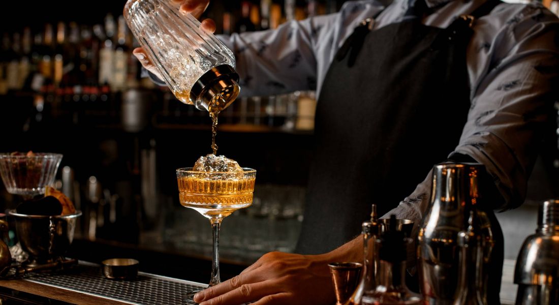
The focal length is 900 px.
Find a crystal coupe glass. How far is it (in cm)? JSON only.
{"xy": [216, 200], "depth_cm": 118.0}
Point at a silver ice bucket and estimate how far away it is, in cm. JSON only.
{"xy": [44, 236], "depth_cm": 131.8}
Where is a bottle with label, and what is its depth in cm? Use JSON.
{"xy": [121, 58], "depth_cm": 287.1}
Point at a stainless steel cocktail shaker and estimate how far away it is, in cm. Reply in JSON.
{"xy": [448, 229], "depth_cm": 97.2}
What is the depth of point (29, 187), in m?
1.412
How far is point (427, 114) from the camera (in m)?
1.622
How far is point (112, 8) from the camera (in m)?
3.141
